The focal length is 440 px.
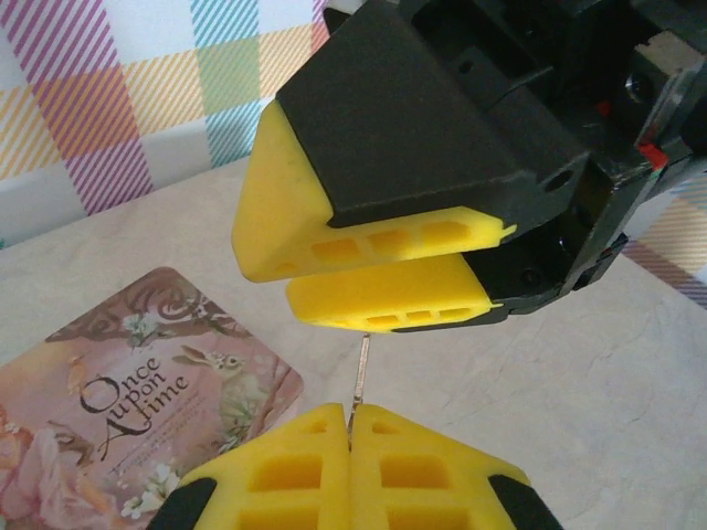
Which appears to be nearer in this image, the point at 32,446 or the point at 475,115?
the point at 475,115

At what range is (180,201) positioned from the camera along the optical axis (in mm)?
569

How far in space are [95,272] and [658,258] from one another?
0.78 metres

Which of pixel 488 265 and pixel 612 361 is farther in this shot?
pixel 612 361

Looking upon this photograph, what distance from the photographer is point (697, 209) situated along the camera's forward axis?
592mm

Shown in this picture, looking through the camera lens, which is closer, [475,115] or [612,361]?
[475,115]

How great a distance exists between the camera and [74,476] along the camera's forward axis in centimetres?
27.8

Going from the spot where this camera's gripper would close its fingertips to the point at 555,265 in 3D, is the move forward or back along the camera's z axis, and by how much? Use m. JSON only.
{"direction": "forward", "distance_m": 0.033}

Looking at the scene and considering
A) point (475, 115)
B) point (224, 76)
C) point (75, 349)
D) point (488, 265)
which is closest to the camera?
point (475, 115)

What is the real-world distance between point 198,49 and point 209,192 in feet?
0.58

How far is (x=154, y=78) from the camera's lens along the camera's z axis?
0.49 m

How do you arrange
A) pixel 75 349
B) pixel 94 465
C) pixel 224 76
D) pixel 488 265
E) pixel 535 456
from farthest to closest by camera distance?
pixel 224 76 > pixel 535 456 > pixel 75 349 > pixel 94 465 > pixel 488 265

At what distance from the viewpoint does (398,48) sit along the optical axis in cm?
8.8

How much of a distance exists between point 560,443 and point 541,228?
0.39 metres

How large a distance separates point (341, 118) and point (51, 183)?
0.52 metres

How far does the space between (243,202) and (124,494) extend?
26.3 cm

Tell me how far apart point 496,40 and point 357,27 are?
3.0 cm

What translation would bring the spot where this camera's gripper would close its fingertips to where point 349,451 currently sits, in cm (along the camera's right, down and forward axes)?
(0.0, -0.5, -2.1)

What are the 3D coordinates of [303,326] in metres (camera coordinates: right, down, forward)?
(-0.048, 0.065, 0.472)

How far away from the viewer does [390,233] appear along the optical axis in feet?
0.31

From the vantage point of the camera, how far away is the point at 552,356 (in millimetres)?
491

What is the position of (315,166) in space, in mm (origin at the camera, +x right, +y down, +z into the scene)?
(-6, -19, 84)

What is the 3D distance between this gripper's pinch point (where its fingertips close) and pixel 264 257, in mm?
42

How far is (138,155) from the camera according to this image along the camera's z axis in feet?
1.75

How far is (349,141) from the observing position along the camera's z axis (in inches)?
3.29

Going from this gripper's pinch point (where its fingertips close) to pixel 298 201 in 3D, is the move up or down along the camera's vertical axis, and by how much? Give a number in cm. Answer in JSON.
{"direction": "up", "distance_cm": 4.8}

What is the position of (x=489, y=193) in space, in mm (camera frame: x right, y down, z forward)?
(25, -13, 75)
